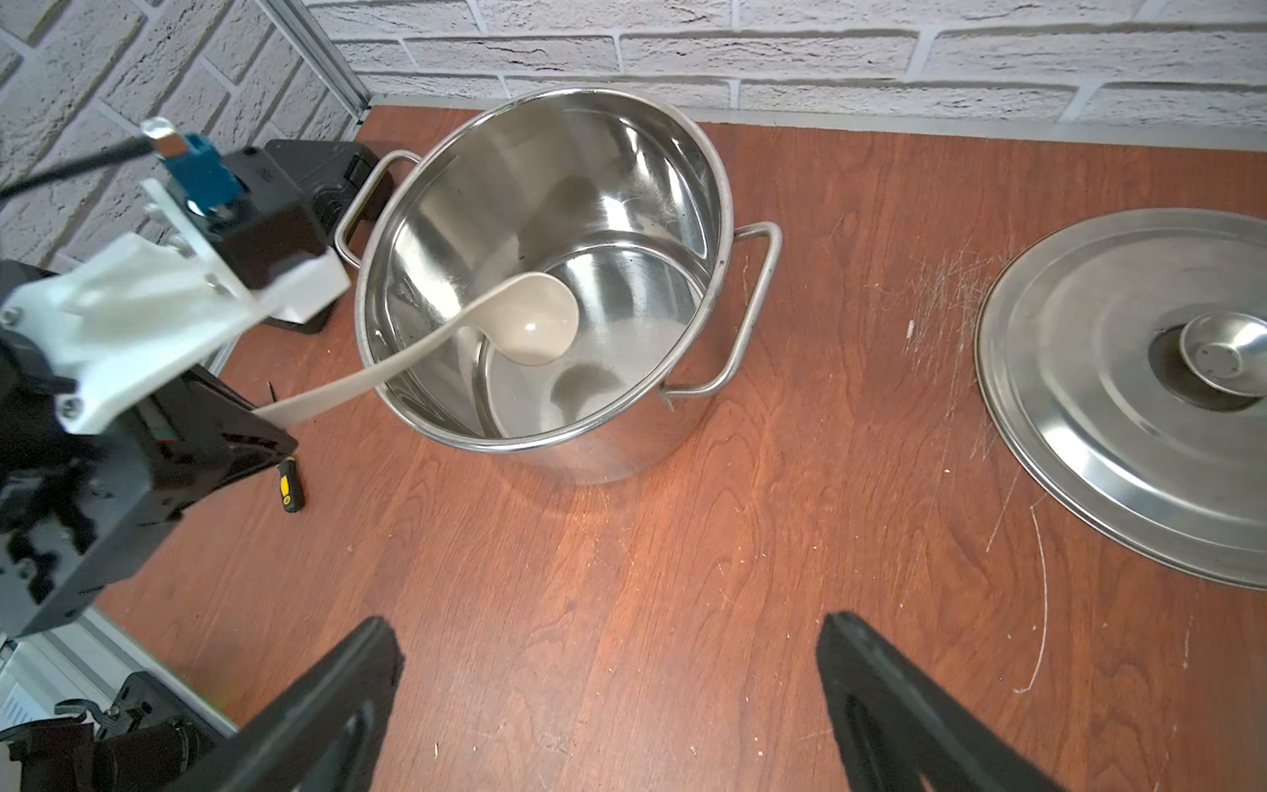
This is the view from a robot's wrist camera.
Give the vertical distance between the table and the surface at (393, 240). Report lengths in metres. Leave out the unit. 0.138
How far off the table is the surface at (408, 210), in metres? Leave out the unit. 0.138
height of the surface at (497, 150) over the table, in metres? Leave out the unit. 0.127
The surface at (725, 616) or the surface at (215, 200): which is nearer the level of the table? surface at (725, 616)
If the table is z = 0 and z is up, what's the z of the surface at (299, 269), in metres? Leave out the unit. 0.277
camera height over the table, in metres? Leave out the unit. 0.385
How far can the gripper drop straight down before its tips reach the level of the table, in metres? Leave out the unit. 0.281
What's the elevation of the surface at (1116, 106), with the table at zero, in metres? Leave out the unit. 0.000
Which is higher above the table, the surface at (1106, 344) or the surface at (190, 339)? surface at (190, 339)
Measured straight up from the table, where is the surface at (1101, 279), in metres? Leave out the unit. 0.016
